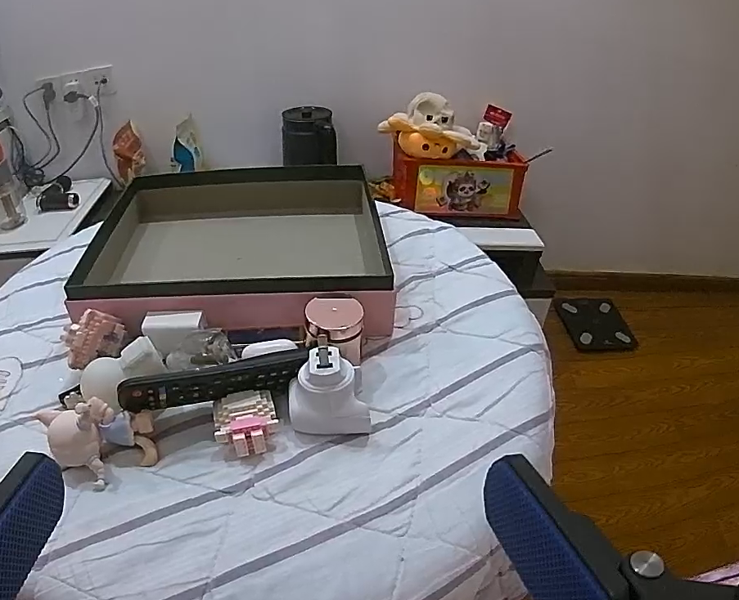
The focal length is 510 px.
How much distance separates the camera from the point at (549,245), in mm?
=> 1652
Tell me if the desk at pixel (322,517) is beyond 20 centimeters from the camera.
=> yes
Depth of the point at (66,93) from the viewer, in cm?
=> 114.6
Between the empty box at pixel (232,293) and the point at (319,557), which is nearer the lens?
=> point at (319,557)
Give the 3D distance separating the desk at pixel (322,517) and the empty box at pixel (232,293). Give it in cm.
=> 19.2
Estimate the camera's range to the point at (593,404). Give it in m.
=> 1.330
